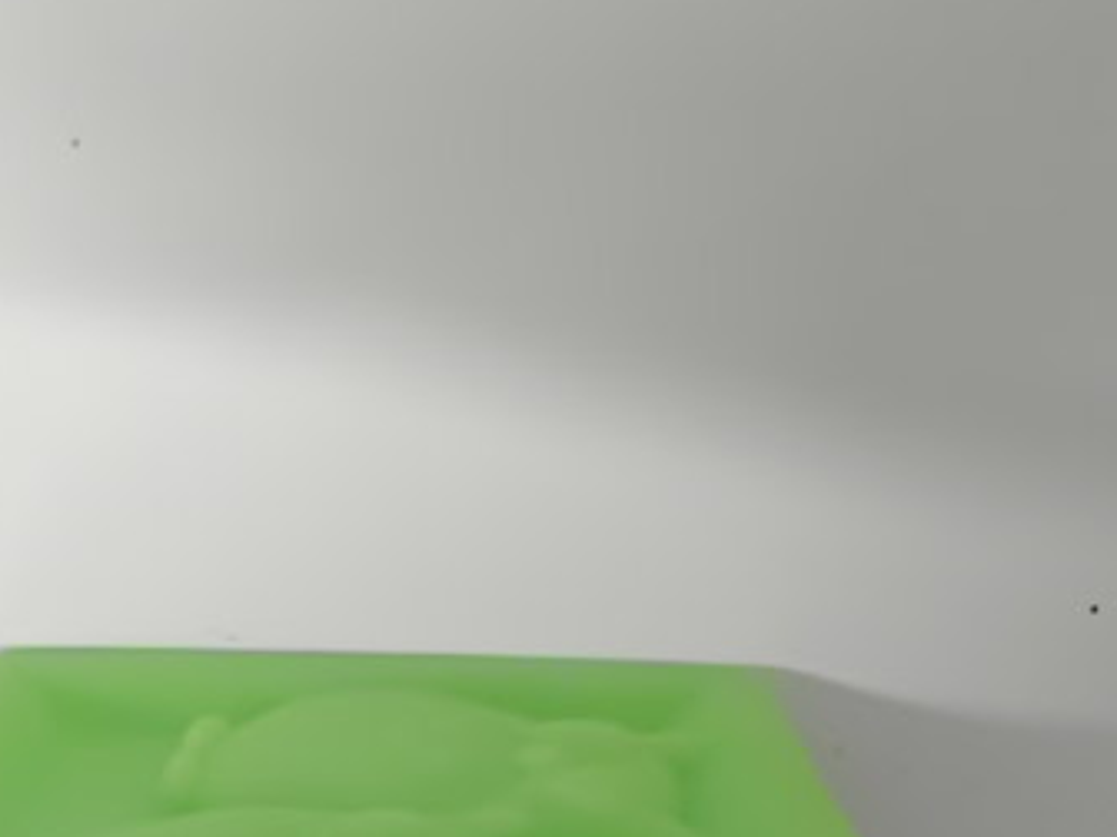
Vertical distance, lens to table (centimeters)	11
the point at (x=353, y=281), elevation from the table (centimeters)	0
